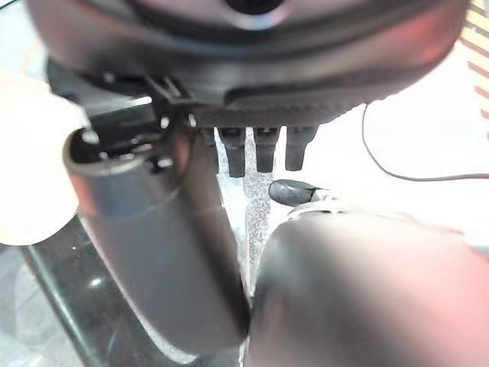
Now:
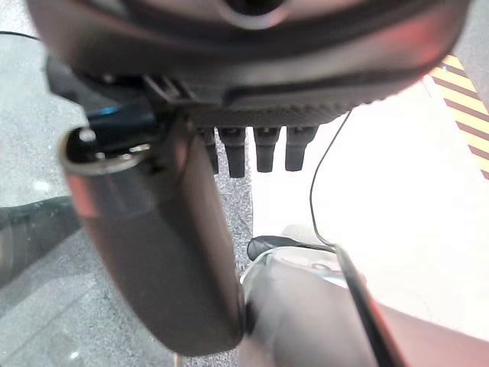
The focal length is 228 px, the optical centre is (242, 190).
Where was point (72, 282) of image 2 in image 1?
hidden
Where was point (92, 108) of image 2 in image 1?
on the gripper
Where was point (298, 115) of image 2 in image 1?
on the gripper
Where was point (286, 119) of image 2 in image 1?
on the gripper
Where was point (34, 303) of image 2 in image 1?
hidden
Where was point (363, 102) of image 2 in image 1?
on the gripper
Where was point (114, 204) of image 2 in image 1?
on the gripper
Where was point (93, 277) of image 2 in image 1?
hidden
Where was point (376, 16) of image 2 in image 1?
on the gripper
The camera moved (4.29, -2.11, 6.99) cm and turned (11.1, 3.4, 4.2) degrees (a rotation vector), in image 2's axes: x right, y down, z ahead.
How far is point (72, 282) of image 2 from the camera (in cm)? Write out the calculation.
Match in image 1: hidden, so can't triangulate
Depth ≈ 57.8 cm
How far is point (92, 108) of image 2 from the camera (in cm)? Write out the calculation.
Match in image 1: it moves with the camera, so can't triangulate
Depth ≈ 5.3 cm
